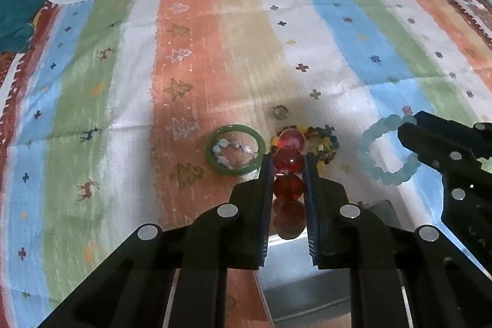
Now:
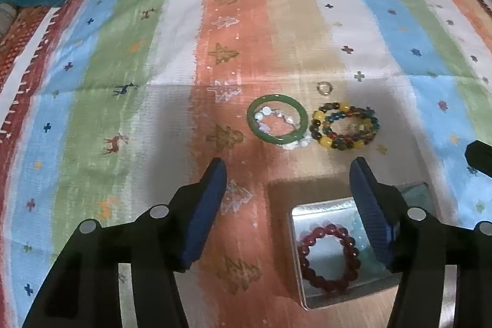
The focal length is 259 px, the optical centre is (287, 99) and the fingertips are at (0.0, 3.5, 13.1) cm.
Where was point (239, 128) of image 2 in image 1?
[199, 163]
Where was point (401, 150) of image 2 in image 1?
[365, 165]
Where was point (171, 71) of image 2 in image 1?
[130, 112]
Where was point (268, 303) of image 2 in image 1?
out of view
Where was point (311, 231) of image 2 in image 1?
[278, 257]
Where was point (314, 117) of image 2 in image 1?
[271, 144]
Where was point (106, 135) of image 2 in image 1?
[79, 182]
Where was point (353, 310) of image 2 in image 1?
out of view
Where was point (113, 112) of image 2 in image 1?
[82, 159]
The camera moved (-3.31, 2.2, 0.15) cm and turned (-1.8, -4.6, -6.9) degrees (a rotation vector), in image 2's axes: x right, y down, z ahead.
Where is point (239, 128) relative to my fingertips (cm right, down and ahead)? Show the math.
Match in image 1: (199, 163)
Lens distortion: too large to triangulate
Depth ≈ 29.7 cm
Right of the camera = (x - centre x) * depth / focal length = (239 - 287) * 29.7 / 259 = -5.5 cm
Down from the camera = (y - centre y) * depth / focal length = (128 - 99) * 29.7 / 259 = 3.3 cm
From the fingertips = (right, down, depth) - fingertips = (-5.5, 3.3, 29.7) - (0.0, 3.5, 13.1) = (-5.5, -0.2, 16.6) cm
Between the fingers? no
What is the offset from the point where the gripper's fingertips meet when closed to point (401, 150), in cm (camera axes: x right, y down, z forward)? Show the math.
Match in image 1: (365, 165)
Lens distortion: too large to triangulate
Depth ≈ 31.3 cm
Right of the camera ≈ 15.0 cm
Down from the camera ≈ 6.7 cm
From the fingertips = (right, down, depth) - fingertips = (15.0, 6.7, 31.3) - (0.0, 3.5, 13.1) = (15.0, 3.2, 18.2) cm
Between the fingers? no
